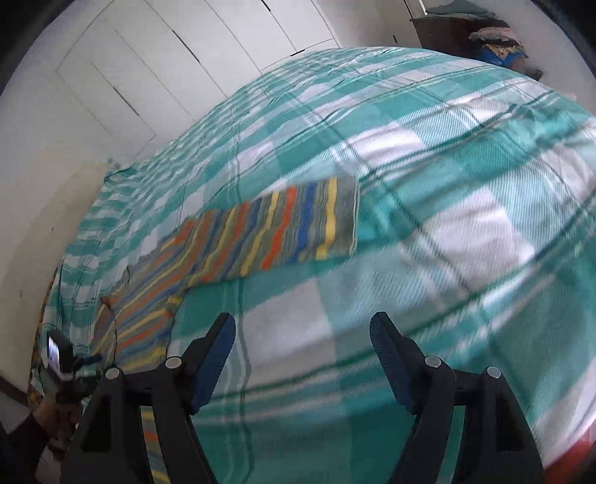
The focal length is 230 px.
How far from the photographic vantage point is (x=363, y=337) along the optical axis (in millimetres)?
144

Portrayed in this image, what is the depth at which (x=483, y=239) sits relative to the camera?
0.431 feet

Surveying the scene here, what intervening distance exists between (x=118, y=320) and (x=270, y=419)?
44.2cm

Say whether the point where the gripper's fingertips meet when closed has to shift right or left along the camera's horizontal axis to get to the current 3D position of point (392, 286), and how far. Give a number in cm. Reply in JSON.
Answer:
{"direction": "right", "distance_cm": 6.2}

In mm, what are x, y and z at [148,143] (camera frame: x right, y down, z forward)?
(-1507, -1120, 1718)

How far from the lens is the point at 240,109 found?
745 mm

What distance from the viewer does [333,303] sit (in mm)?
171

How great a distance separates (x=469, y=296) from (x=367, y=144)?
0.21 meters

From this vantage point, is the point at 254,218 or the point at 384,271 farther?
the point at 254,218

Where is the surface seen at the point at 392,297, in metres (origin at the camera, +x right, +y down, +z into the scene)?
(0.062, 0.027, 0.148)

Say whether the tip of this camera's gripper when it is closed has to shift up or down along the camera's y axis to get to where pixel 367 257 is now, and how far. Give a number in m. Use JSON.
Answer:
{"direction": "up", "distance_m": 0.037}

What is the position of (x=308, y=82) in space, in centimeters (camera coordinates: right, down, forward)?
(2.2, -51.4, 53.8)

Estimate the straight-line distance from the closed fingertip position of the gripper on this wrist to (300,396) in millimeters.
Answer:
60

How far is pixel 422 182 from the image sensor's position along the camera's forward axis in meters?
0.19

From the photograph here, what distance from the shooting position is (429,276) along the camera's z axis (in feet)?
0.46

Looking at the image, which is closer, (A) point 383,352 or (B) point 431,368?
(B) point 431,368

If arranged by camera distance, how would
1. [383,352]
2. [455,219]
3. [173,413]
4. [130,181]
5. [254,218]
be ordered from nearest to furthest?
1. [173,413]
2. [383,352]
3. [455,219]
4. [254,218]
5. [130,181]

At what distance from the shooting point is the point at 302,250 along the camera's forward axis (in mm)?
215

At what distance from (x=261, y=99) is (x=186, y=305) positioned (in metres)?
0.74

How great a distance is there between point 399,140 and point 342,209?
122 millimetres

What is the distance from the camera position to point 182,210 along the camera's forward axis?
0.46 m

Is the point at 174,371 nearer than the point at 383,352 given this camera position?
Yes

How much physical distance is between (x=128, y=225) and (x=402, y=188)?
36.04 inches

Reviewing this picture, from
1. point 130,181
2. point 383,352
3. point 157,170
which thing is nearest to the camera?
point 383,352

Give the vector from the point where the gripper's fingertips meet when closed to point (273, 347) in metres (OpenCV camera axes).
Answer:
(-0.023, 0.035, 0.046)

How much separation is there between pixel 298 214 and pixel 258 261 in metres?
0.07

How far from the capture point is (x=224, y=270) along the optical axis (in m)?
0.26
